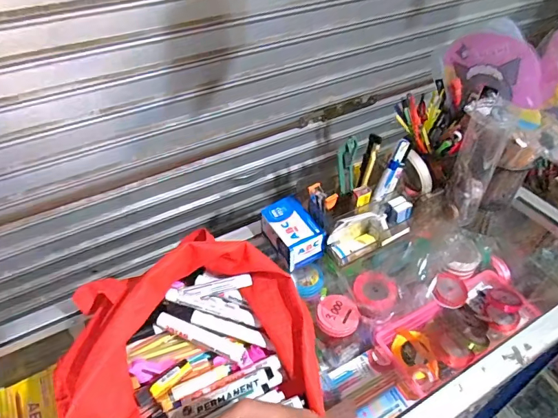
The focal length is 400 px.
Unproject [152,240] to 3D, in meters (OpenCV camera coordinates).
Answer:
(-0.328, 0.081, 1.041)

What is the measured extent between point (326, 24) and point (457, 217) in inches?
21.16

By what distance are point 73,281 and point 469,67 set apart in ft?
3.176

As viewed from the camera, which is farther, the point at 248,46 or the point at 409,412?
the point at 248,46

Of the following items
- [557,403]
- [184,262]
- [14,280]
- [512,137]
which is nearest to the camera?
[184,262]

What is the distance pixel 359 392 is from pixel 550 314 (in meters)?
0.320

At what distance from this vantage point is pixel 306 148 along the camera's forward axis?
3.582 ft

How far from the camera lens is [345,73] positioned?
3.306 ft

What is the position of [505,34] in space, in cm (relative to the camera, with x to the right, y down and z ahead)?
(30.7, -23.7, 54.5)

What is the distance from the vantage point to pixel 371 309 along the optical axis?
2.259ft

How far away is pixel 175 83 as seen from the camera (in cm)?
78.6

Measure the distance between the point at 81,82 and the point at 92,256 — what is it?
17.93 inches

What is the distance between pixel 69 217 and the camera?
87.6 centimetres

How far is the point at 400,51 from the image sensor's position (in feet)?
3.383

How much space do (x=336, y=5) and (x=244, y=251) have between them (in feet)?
2.225

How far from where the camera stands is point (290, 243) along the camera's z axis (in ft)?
1.834

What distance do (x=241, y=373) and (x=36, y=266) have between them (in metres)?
0.694

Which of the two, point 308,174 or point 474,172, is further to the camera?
point 308,174

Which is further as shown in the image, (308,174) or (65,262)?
(308,174)

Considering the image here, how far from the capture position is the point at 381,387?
68.2cm

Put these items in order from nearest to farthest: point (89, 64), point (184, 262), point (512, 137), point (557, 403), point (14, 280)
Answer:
1. point (184, 262)
2. point (512, 137)
3. point (89, 64)
4. point (14, 280)
5. point (557, 403)

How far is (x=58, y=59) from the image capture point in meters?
0.669

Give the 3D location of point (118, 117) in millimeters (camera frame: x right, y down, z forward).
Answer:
(-311, -177, 780)
